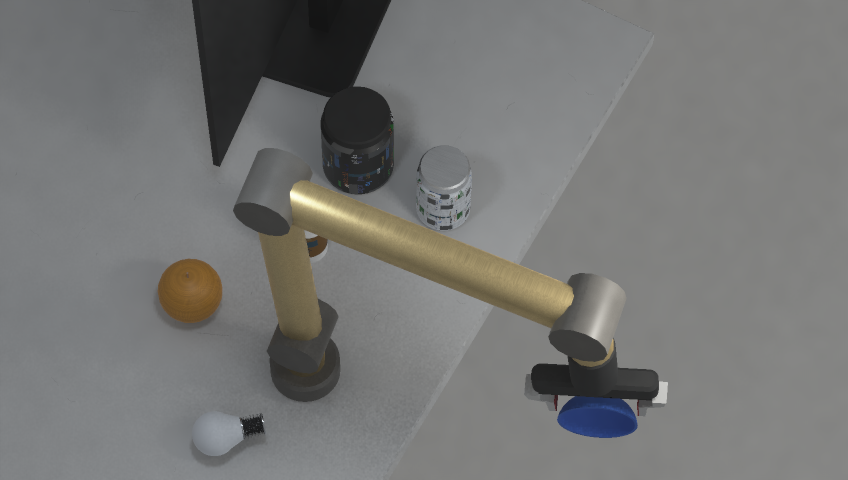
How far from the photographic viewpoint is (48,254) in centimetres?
295.1

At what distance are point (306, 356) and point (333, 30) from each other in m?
0.51

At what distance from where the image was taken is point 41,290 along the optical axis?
2.93 m

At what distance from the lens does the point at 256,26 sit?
2.85 meters

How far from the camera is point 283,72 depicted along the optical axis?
3061 mm

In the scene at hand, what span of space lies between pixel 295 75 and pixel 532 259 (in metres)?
0.94

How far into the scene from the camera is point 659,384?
2.65 m

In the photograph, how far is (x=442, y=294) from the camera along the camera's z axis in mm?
2931

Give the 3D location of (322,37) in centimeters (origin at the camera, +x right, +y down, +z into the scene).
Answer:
(-12.5, -25.0, 308.6)

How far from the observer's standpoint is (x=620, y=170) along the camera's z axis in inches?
156.76

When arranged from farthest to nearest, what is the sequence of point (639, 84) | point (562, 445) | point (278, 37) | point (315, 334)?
point (639, 84)
point (562, 445)
point (278, 37)
point (315, 334)

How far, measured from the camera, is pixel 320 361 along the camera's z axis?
277.8cm

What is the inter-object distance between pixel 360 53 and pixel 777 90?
1.18m

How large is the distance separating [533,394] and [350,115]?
0.44 metres

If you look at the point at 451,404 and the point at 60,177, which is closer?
the point at 60,177

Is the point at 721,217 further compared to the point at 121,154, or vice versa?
the point at 721,217

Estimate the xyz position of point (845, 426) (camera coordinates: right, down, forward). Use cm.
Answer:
(63.6, 28.2, 377.5)
